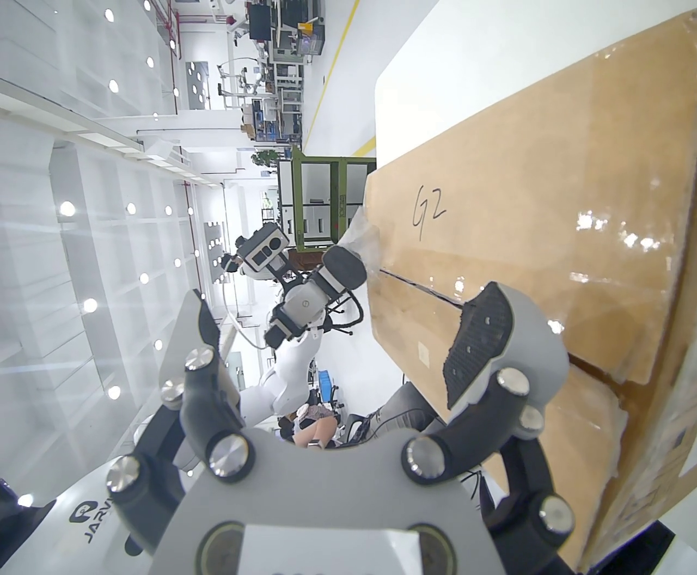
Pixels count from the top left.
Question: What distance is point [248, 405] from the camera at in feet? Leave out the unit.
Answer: 1.9

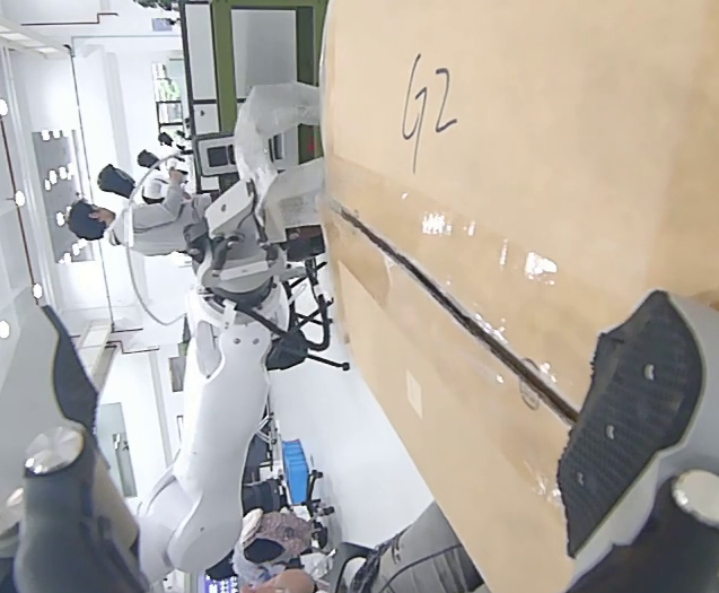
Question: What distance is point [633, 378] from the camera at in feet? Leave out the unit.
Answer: 0.3

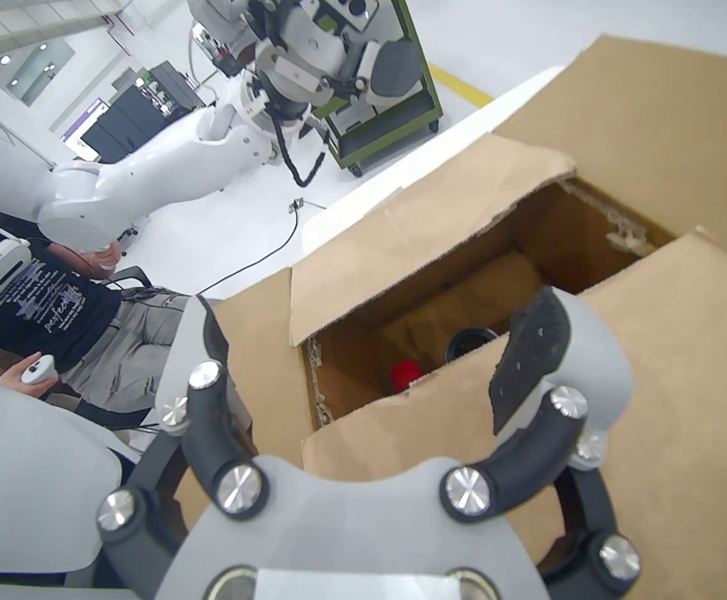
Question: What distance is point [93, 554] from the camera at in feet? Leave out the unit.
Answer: 1.1

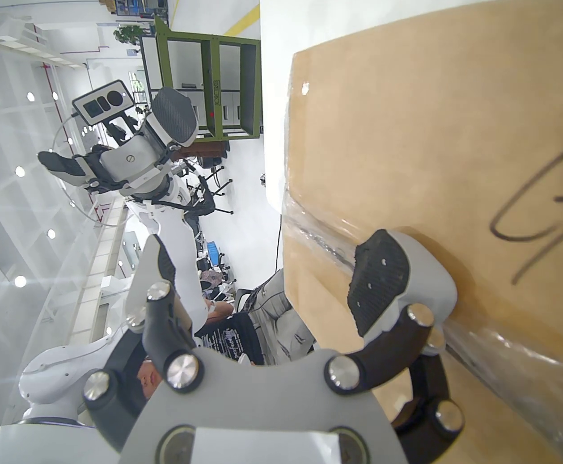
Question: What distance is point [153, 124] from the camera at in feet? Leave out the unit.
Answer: 0.7

